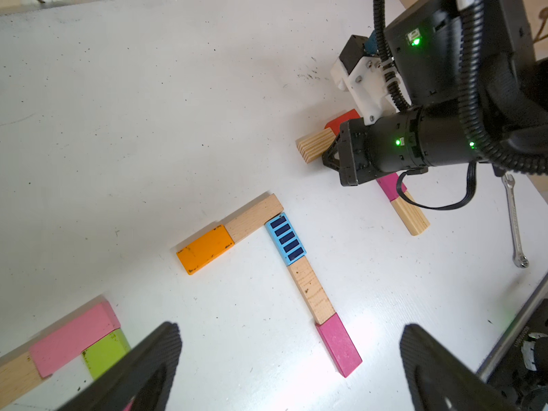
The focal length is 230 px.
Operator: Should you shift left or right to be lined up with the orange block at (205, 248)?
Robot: left
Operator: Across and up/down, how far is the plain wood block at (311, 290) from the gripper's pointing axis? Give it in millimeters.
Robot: right: 23, then down: 124
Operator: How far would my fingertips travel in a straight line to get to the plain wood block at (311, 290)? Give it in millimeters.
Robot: 189
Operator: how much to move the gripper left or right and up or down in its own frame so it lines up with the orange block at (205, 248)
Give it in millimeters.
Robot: left: 99, then down: 72
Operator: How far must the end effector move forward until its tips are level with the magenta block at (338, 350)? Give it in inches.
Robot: 4.1
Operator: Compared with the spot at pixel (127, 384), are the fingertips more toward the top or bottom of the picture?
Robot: top
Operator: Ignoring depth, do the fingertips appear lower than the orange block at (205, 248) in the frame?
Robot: yes
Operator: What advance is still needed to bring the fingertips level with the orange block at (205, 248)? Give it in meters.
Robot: 0.149
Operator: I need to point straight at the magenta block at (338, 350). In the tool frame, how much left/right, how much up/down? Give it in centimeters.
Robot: right: 5.3, then down: 17.4
